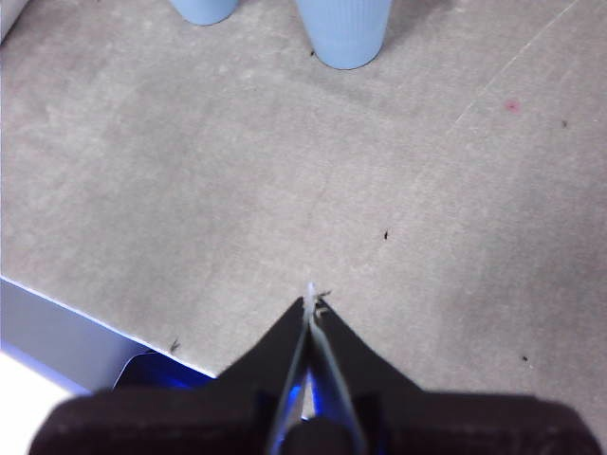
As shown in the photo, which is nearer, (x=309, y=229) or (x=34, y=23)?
(x=309, y=229)

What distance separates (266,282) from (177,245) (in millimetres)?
74

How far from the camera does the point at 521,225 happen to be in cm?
28.6

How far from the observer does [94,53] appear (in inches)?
15.01

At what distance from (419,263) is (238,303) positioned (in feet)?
0.418

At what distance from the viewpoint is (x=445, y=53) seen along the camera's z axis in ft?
1.091

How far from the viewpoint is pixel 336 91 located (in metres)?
0.336

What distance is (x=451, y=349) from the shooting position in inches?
10.62

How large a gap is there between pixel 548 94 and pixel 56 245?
0.384 m

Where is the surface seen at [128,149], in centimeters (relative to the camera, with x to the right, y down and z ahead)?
(-14.7, -6.2, 34.7)

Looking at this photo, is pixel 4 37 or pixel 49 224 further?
pixel 4 37

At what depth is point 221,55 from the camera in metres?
0.362

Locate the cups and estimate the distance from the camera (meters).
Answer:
(346,28), 0.283 meters

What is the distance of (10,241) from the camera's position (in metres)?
0.336

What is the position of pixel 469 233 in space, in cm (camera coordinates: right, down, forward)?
(10.7, 0.5, 29.0)

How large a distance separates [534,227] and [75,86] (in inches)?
15.09

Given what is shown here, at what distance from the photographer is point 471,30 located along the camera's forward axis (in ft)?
1.099

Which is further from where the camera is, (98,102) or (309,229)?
(98,102)
